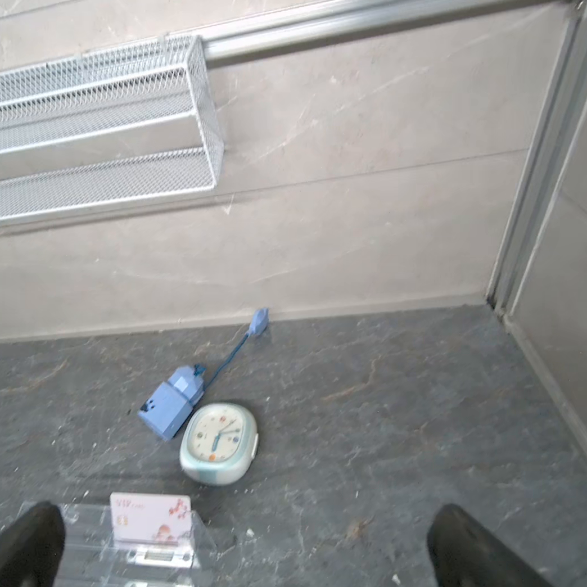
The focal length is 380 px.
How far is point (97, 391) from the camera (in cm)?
64.5
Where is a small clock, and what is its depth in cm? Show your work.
Location: (217, 451)
Edges: (184, 434), (255, 453)
Apparent size = √((255 − 184)² + (453 − 434)²) = 73 px
Actual size ≈ 10.0 cm
Depth = focal length × actual size / apparent size = 380 × 10.0 / 73 = 52.1 cm
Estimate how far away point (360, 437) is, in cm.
50.5
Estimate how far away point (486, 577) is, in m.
0.073
